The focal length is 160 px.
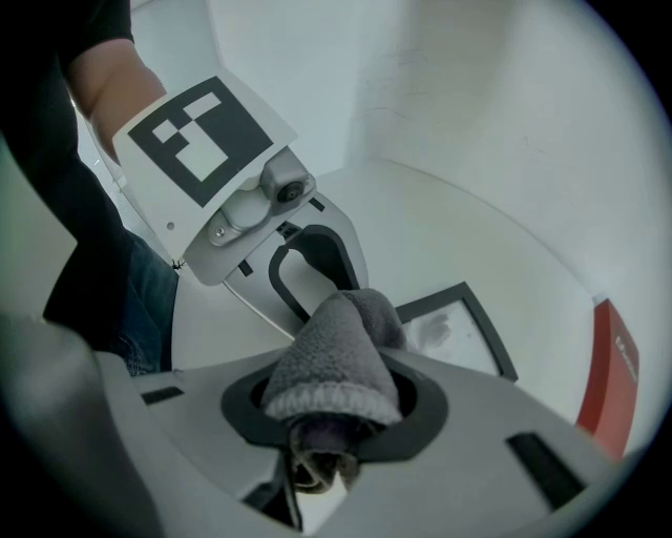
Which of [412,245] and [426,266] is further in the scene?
[412,245]

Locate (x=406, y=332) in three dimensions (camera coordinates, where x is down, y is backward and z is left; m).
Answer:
(0.061, -0.133, -0.064)

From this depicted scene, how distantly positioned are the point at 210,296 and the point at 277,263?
0.568ft

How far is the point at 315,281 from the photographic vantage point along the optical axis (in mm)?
190

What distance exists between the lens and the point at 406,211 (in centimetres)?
25.2

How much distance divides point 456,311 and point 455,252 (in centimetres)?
9.1

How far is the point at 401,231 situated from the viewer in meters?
0.223

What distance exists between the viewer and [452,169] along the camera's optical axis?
0.283 m

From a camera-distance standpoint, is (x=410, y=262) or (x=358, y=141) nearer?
(x=410, y=262)

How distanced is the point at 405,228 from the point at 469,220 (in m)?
0.127

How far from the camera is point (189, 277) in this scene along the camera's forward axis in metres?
0.226

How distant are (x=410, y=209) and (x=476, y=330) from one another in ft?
0.693

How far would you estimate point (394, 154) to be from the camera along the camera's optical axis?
403 millimetres

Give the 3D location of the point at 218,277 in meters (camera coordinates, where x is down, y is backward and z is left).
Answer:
(0.008, -0.088, 0.076)

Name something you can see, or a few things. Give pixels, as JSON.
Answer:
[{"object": "grey cloth", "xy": [337, 361]}]

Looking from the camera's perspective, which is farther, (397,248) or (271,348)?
(397,248)

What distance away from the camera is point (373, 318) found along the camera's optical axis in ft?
0.400

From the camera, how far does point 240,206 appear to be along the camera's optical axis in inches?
3.36
